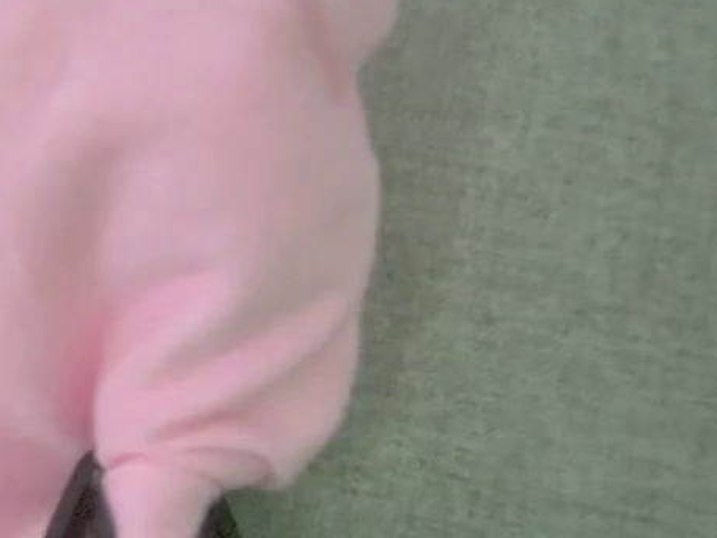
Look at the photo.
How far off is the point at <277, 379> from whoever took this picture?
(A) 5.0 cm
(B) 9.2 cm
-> (B) 9.2 cm
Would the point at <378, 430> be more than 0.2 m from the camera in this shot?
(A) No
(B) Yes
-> (A) No
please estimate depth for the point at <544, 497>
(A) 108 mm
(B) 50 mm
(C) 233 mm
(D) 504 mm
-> (A) 108 mm
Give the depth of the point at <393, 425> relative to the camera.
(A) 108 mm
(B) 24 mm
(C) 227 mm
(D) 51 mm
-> (A) 108 mm
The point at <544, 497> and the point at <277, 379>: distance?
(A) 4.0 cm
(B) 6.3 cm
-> (A) 4.0 cm
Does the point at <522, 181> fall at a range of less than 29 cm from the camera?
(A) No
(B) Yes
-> (B) Yes
